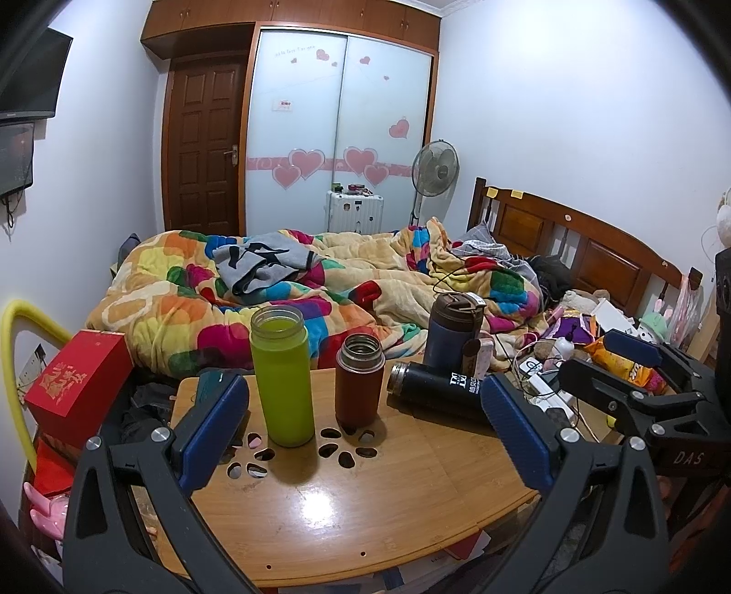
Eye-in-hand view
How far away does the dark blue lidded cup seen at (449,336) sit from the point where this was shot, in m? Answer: 0.396 m
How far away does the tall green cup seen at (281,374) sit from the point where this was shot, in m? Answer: 0.265 m
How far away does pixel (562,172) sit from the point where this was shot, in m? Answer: 1.076 m
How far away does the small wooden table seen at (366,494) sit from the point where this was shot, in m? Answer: 0.269 m
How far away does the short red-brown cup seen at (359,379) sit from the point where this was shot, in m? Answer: 0.319 m
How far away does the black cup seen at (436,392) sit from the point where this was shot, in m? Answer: 0.375 m
